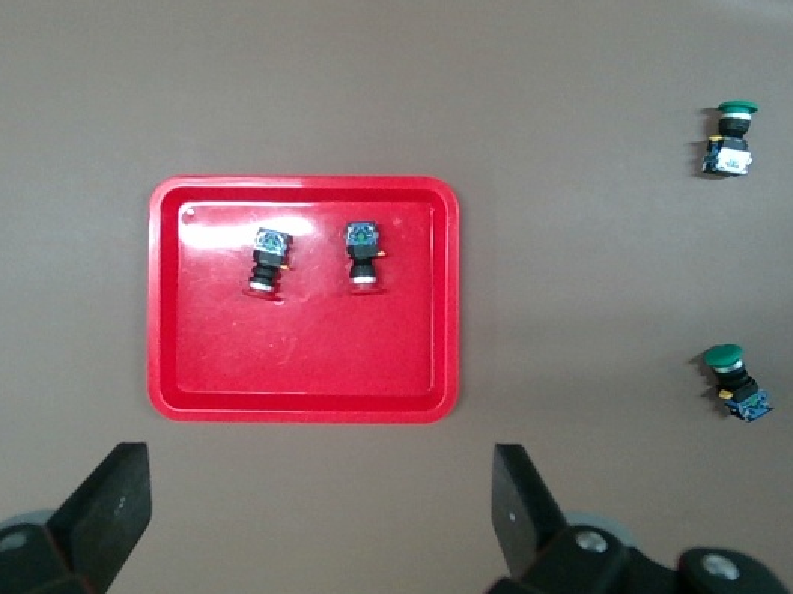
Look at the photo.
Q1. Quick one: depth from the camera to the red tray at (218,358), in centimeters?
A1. 65.4 centimeters.

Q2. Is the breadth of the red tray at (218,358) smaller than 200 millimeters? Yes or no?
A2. No.

